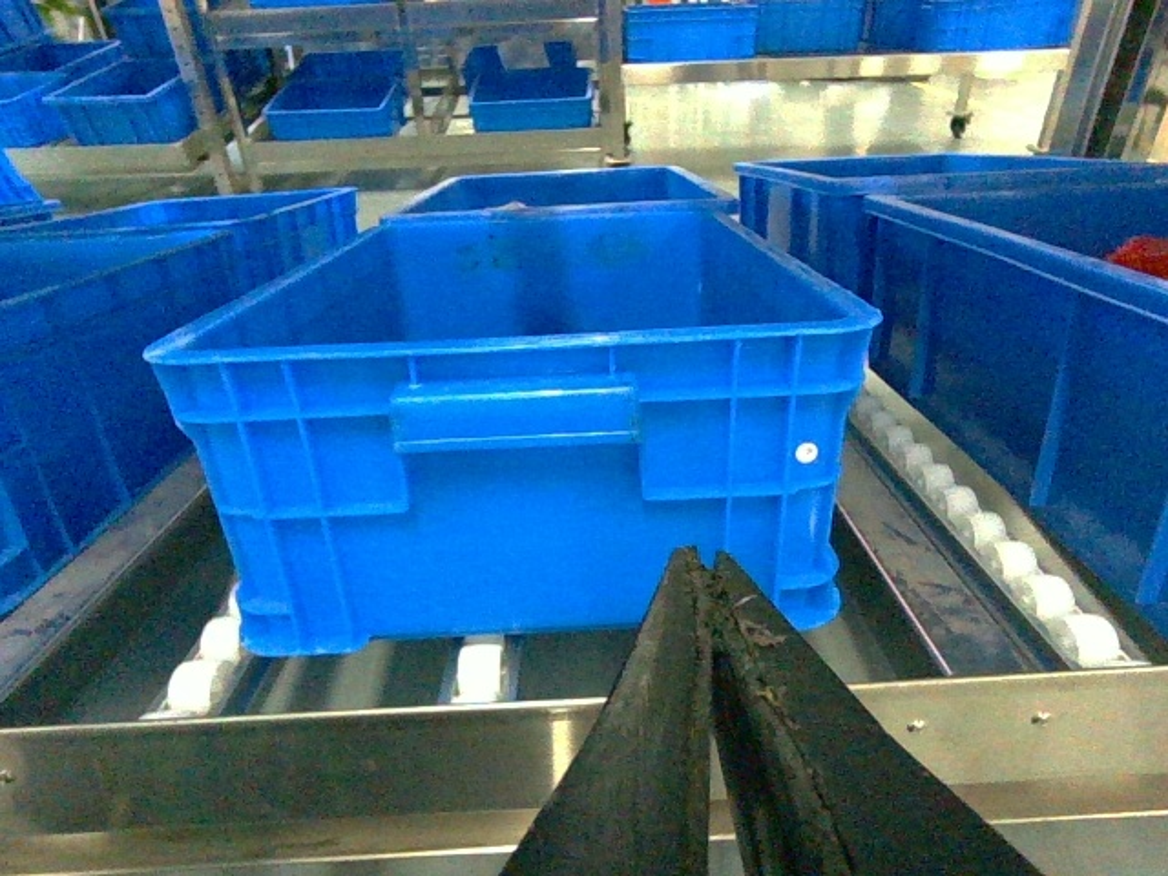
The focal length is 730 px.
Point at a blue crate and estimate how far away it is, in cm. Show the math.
Position in the image: (477, 418)
Endpoints: (195, 442), (847, 408)
Apparent span = sqrt((847 - 195)^2 + (442 - 408)^2) = 653 px
Real span ≈ 29.2 cm
Distance = focal length * real span / apparent span = 730 * 29.2 / 653 = 32.6 cm
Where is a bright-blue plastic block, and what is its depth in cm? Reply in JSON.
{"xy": [614, 187], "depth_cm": 110.3}
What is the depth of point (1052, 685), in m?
0.32
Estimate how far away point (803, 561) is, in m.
0.36
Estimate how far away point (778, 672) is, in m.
0.08
